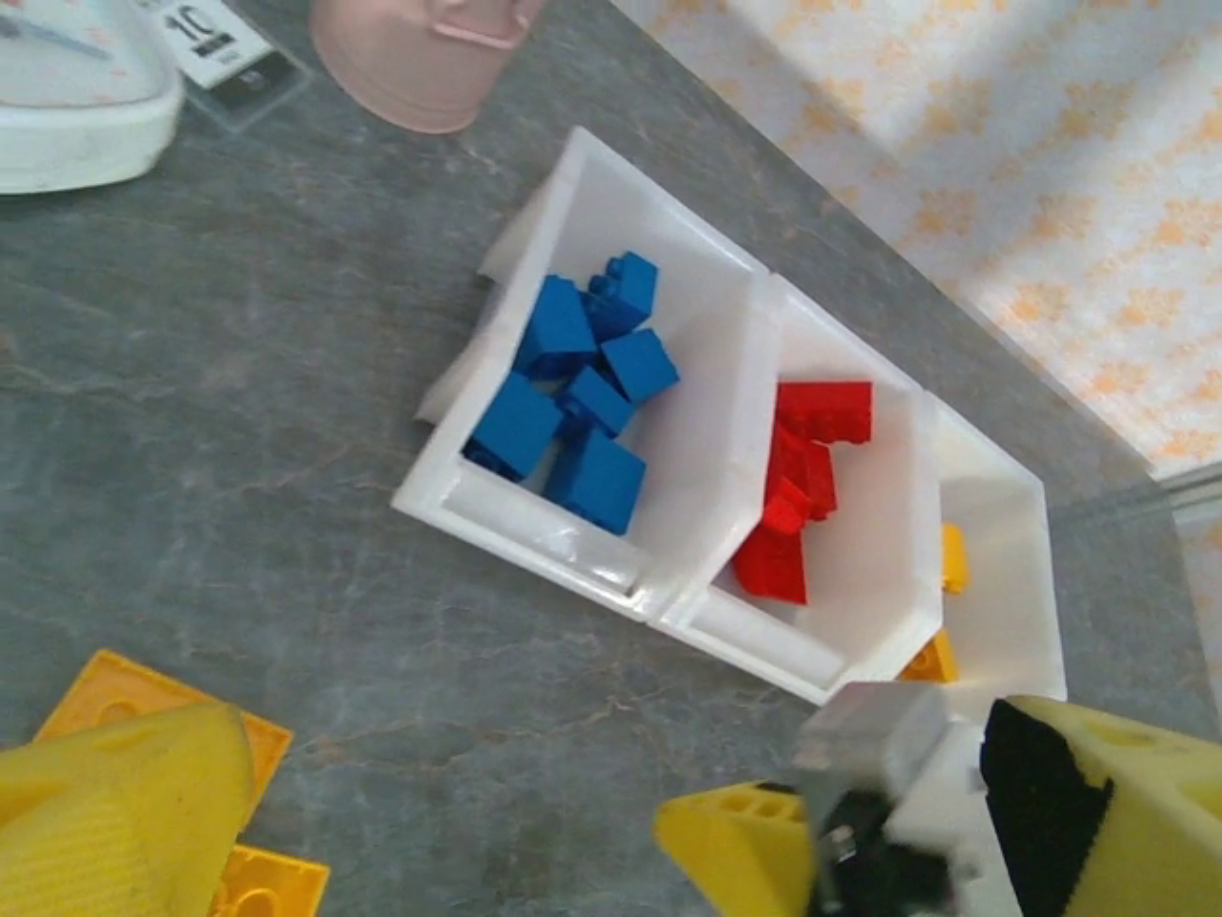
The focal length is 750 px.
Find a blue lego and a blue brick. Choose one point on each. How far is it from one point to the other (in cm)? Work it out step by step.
Blue lego: pixel (596, 476), depth ≈ 32.6 cm
Blue brick: pixel (558, 344), depth ≈ 34.0 cm
Gap across the image ≈ 6.2 cm
Depth gap = 34.0 - 32.6 = 1.4 cm
Distance = √(gap across the image² + depth gap²) = √(6.2² + 1.4²) = 6.4 cm
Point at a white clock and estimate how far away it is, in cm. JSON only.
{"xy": [90, 85], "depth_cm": 25.8}
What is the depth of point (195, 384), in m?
0.278
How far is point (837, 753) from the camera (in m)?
0.158
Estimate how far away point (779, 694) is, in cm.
39.1
